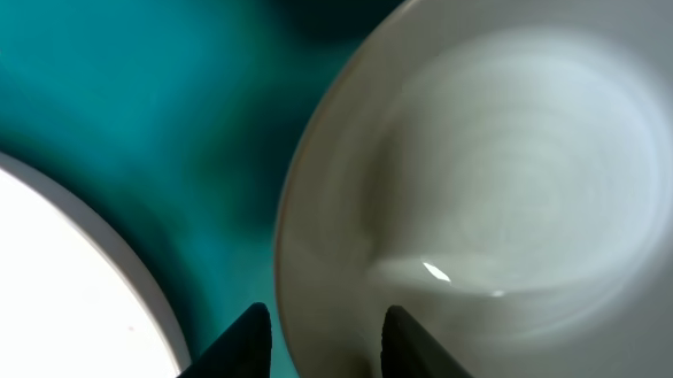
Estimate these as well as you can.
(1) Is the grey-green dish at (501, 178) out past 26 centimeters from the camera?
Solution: No.
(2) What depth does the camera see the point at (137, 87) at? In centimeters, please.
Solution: About 10.8 centimeters.
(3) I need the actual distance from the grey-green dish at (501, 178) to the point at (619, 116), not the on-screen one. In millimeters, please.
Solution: About 34 millimeters.
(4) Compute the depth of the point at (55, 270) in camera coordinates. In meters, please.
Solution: About 0.116 meters.
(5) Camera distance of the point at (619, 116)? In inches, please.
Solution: About 4.0 inches.
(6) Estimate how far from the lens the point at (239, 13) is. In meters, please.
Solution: About 0.101 meters.
